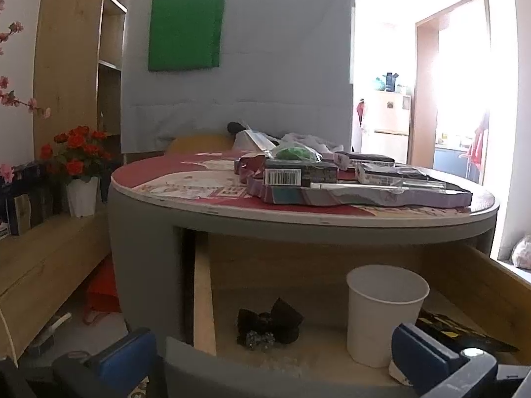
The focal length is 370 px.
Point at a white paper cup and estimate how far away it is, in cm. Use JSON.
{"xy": [384, 313], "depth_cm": 23.2}
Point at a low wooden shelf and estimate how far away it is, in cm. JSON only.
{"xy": [26, 269], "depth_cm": 100.5}
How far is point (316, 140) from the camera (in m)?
1.823
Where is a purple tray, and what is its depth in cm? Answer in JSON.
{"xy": [362, 195], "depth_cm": 26.7}
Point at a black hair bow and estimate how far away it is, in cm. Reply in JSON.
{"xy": [271, 322], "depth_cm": 28.4}
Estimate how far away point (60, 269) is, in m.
1.227
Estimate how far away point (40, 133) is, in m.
1.531
